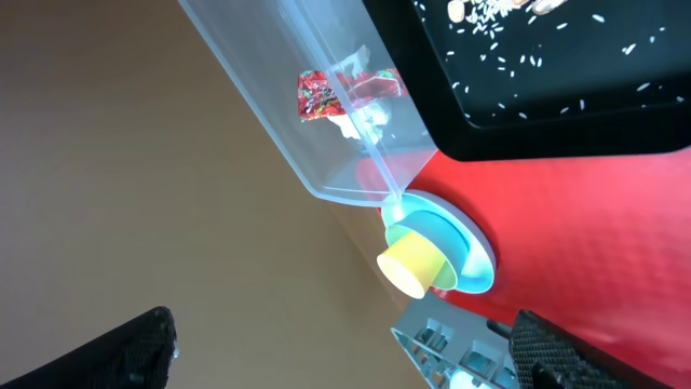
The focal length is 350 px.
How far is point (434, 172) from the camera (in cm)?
41.7
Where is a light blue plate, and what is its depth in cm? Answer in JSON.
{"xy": [476, 279], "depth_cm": 46.9}
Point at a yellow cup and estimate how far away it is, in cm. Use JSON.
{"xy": [411, 263], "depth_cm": 43.1}
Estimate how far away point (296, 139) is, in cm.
44.2
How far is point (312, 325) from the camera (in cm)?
73.7
